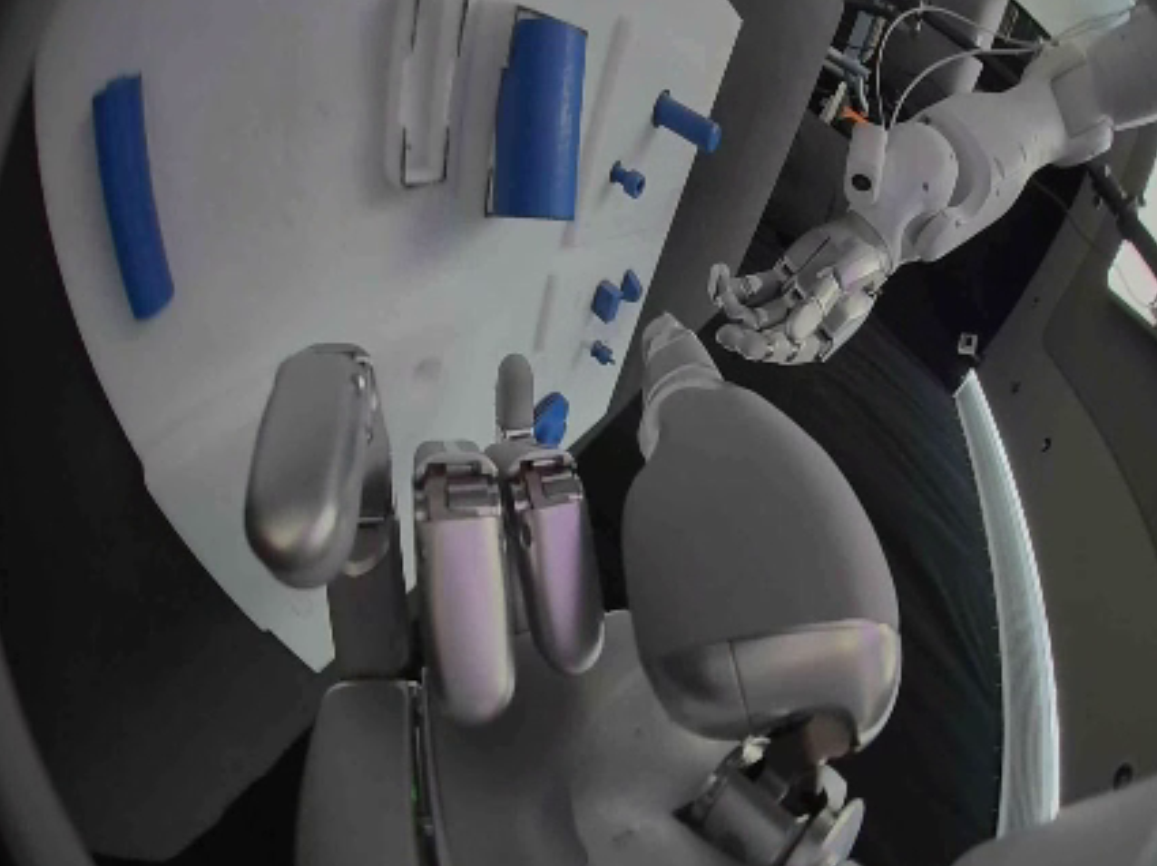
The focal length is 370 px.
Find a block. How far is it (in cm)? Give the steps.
Position in the image: (543, 113)
Endpoints: (531, 215), (545, 14)
Size in the image = sqrt((545 - 531)**2 + (215 - 14)**2) = 201 px
True size ~ 5.9 cm
Distance = focal length * true size / size in the image = 370 * 5.9 / 201 = 10.9 cm
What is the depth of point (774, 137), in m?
0.476
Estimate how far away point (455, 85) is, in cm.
10.1
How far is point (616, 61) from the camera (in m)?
0.161
